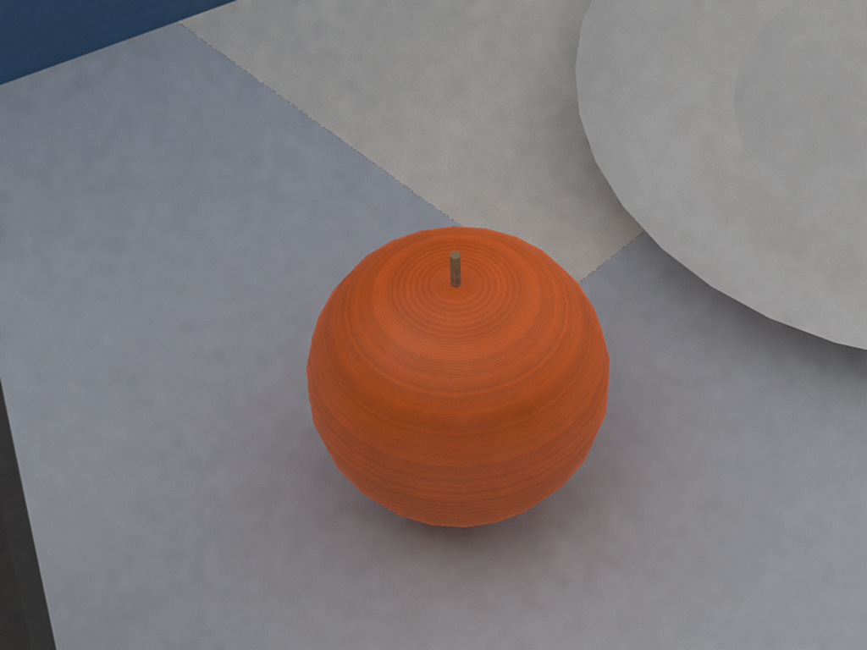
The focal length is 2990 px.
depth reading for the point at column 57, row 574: 741 millimetres
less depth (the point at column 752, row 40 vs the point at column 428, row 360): the point at column 428, row 360
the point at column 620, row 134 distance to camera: 815 millimetres
